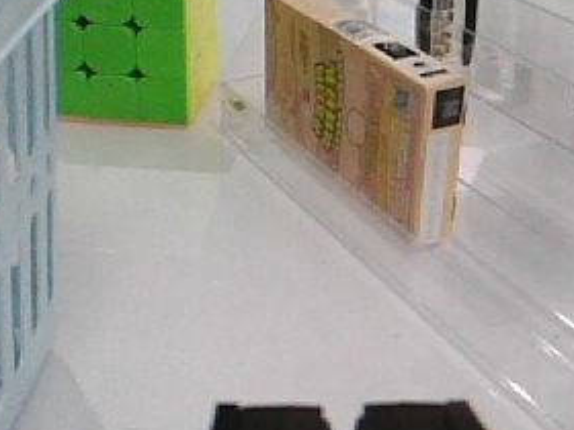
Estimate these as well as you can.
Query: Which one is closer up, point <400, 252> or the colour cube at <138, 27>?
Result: Point <400, 252>.
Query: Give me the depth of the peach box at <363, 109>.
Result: 19.0 inches.
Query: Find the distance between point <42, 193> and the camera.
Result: 13.9 inches.
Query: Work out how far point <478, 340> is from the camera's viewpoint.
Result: 16.6 inches.
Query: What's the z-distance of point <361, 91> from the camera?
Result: 18.9 inches.
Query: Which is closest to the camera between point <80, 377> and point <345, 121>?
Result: Point <80, 377>.
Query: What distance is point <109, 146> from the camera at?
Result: 22.7 inches.
